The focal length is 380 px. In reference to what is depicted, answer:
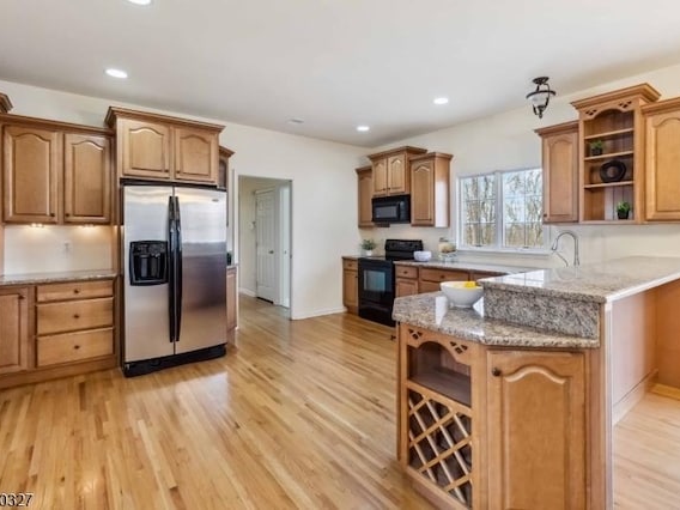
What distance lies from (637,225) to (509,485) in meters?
2.85

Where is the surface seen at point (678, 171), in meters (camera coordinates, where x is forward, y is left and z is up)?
(2.93, -2.66, 0.65)

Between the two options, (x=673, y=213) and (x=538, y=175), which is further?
(x=538, y=175)

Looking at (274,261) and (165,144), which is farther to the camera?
(274,261)

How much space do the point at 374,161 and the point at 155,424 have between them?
4.40 metres

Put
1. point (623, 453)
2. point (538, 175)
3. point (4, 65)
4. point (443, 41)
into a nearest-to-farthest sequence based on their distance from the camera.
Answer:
point (623, 453), point (443, 41), point (4, 65), point (538, 175)

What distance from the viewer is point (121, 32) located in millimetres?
2787

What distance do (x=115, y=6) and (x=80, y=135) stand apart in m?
1.78

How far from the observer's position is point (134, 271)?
3.60 m

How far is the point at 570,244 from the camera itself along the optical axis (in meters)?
3.89

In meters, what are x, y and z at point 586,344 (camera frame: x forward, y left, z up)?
(1.53, -1.00, -0.36)

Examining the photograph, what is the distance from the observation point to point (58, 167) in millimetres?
3714

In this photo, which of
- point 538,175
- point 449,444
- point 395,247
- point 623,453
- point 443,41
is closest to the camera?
point 449,444

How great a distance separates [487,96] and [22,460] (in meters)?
4.73

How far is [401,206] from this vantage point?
5381 mm

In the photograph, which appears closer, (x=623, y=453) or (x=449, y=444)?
(x=449, y=444)

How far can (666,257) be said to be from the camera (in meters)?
3.17

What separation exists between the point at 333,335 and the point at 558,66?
12.1ft

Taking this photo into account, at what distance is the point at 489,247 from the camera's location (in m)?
4.78

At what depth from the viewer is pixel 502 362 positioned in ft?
5.23

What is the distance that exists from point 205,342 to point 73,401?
1.19m

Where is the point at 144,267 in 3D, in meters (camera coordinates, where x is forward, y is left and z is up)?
(3.63, 1.82, -0.12)

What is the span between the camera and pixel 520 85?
365cm
